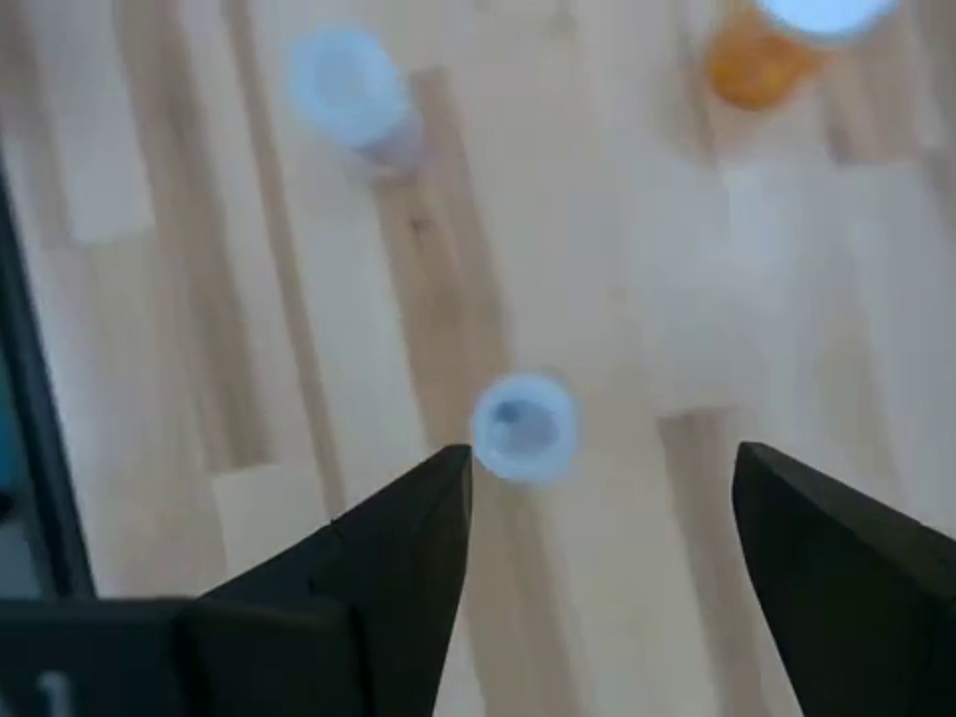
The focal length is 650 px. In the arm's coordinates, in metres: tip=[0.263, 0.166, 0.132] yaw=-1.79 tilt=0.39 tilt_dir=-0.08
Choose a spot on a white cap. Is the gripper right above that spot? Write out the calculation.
White cap: at (353, 102)
Spot straight below the gripper: (595, 422)
Offset right in the picture ≈ -0.076 m
Offset up in the picture ≈ 0.100 m
Picture right, in the arm's axes = (cos(yaw), sin(yaw)) = (cos(-1.79), sin(-1.79)) = (-0.217, -0.976)
Picture up, in the arm's axes = (-sin(yaw), cos(yaw)) = (0.976, -0.217)
Move = offset right × picture right + offset up × picture up = -0.076 × (-0.217, -0.976) + 0.100 × (0.976, -0.217) = (0.114, 0.052) m
Target = tip + move = (0.263, 0.166) + (0.114, 0.052) = (0.377, 0.218) m
Distance to move = √(0.114² + 0.052²) = 0.125 m
Lined up (within 0.02 m)? 0.125 ≥ 0.02, so no
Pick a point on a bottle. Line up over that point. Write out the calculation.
Bottle: at (779, 38)
Spot straight below the gripper: (595, 422)
Offset right in the picture ≈ 0.056 m
Offset up in the picture ≈ 0.122 m
Picture right, in the arm's axes = (cos(yaw), sin(yaw)) = (cos(-1.79), sin(-1.79)) = (-0.217, -0.976)
Picture up, in the arm's axes = (-sin(yaw), cos(yaw)) = (0.976, -0.217)
Move = offset right × picture right + offset up × picture up = 0.056 × (-0.217, -0.976) + 0.122 × (0.976, -0.217) = (0.107, -0.081) m
Target = tip + move = (0.263, 0.166) + (0.107, -0.081) = (0.370, 0.085) m
Distance to move = √(0.107² + (-0.081)²) = 0.134 m
Lined up before the move (within 0.02 m)? 0.134 ≥ 0.02, so no
